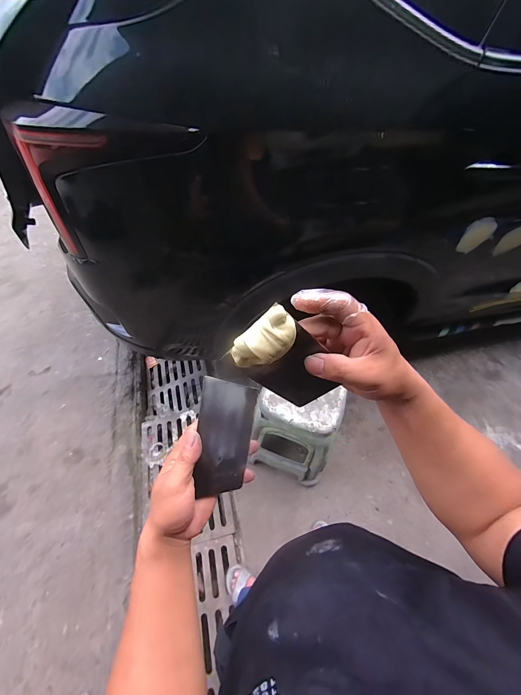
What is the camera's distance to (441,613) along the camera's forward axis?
0.679 feet

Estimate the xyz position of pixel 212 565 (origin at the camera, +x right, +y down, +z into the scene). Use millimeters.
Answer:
(-196, 885, 1167)

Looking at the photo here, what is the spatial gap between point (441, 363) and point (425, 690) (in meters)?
1.946

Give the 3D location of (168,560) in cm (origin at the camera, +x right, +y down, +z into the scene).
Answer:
(-9.5, 22.2, 29.9)

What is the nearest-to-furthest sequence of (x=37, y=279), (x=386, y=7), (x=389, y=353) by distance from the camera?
(x=389, y=353)
(x=386, y=7)
(x=37, y=279)

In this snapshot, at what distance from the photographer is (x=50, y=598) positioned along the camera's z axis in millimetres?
1044

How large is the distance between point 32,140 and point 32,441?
1.298 meters

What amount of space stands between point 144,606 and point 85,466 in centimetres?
126.1

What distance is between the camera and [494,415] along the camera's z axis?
1635 millimetres

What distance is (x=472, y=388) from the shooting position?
1.711 meters

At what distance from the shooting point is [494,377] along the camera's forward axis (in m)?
1.791

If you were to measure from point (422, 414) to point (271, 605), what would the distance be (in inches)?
10.22

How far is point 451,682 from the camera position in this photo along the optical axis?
6.52 inches

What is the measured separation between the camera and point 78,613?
3.487 ft

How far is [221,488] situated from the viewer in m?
0.338

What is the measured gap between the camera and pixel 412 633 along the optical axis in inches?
7.65

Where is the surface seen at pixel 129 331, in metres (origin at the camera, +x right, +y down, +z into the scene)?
(-0.501, -0.061, 1.100)

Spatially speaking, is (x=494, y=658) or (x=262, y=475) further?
(x=262, y=475)

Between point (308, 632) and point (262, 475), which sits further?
point (262, 475)

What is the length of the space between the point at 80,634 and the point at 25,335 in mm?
1446

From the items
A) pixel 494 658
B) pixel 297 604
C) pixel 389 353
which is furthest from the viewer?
pixel 297 604

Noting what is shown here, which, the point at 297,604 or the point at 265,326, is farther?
the point at 297,604

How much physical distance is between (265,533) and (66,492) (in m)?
0.864
